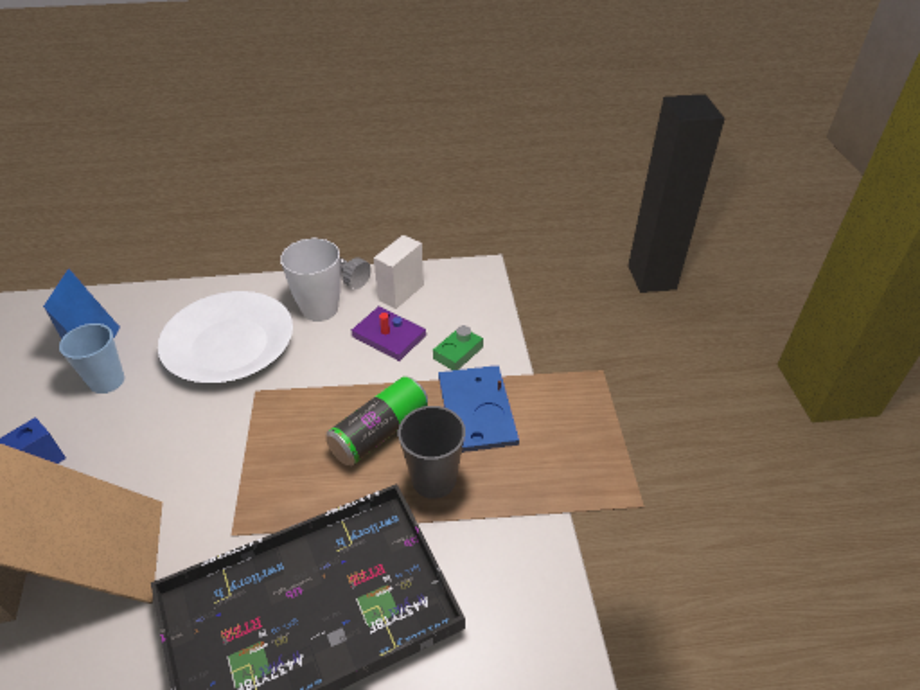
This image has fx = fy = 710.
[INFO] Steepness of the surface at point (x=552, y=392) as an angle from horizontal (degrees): 0
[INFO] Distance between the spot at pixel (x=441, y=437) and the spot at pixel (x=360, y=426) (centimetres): 10
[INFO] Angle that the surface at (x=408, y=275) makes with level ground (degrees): 90
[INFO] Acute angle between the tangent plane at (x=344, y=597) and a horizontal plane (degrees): 0
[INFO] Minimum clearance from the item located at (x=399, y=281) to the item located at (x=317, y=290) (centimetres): 5
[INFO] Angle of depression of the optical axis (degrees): 45
